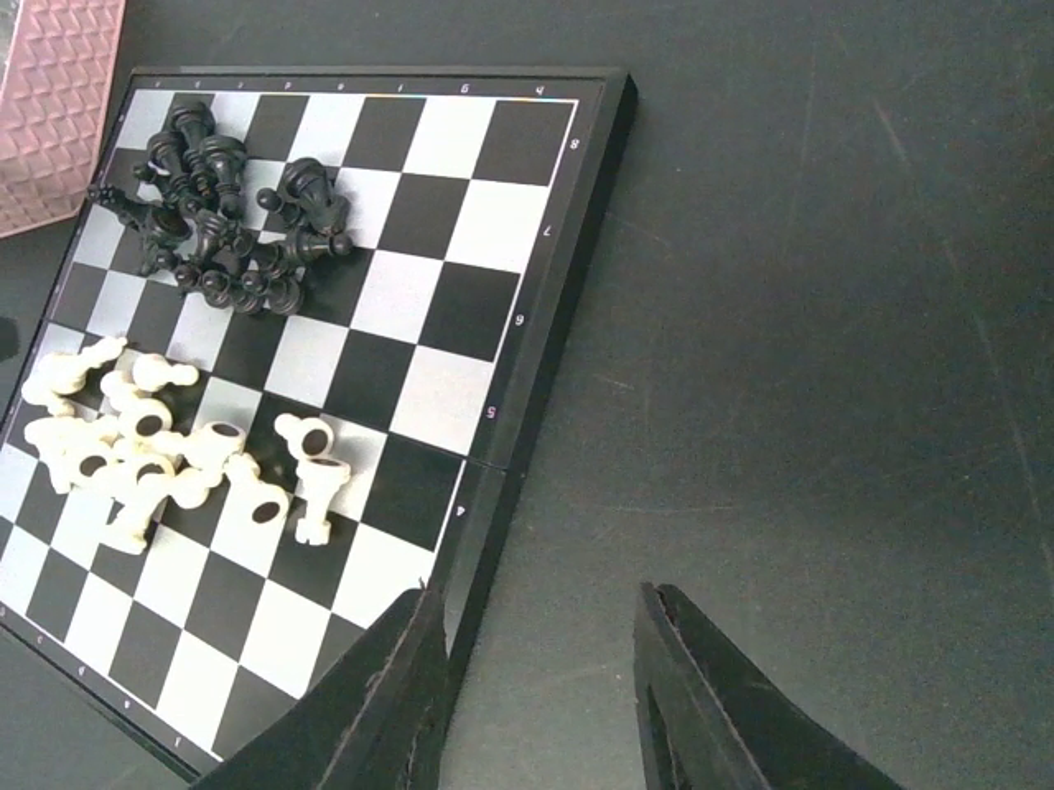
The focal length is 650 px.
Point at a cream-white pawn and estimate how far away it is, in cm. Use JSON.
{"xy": [323, 476], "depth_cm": 21.5}
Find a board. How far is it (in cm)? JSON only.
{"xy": [422, 344], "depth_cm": 22.5}
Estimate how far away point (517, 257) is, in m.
0.22
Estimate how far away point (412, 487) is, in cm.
21.5
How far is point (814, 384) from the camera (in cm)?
18.6
